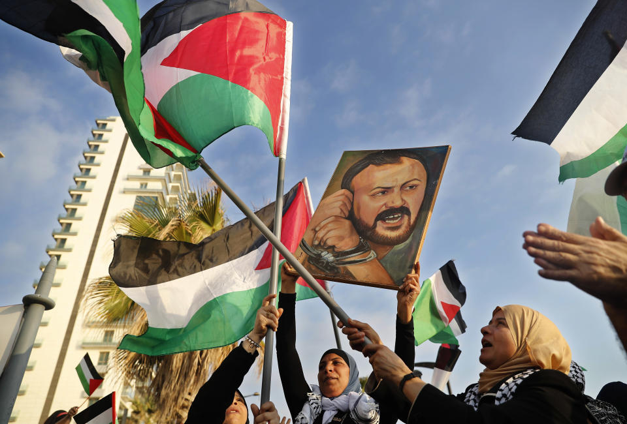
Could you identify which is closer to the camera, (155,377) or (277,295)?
(277,295)

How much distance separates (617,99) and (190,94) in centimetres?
323

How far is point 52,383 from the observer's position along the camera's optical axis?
155ft

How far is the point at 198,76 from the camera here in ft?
14.6

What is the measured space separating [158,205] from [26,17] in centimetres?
736

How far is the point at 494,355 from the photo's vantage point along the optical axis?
2467 millimetres

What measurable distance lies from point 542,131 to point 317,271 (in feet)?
6.20

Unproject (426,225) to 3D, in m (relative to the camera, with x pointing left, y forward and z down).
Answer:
(-0.83, 3.70, 0.10)

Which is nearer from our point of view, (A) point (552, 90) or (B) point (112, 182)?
(A) point (552, 90)

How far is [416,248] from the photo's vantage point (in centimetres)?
358

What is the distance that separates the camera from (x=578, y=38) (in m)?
3.44

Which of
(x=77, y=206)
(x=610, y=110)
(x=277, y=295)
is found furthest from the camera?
(x=77, y=206)

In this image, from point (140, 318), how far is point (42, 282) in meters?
5.53

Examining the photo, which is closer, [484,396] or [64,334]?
[484,396]

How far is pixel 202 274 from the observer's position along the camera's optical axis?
5.01m

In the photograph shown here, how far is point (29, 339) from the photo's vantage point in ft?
12.9

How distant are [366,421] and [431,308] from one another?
4167mm

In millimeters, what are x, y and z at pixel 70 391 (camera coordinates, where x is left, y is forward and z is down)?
(22223, 46094, 16377)

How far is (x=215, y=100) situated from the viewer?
4387mm

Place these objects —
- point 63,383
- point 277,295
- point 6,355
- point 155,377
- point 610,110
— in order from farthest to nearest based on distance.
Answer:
point 63,383 → point 155,377 → point 277,295 → point 6,355 → point 610,110

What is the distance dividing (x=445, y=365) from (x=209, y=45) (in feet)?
19.7

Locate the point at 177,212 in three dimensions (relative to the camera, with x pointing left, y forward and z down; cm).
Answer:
(290, 1075, 1)

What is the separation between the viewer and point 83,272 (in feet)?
174
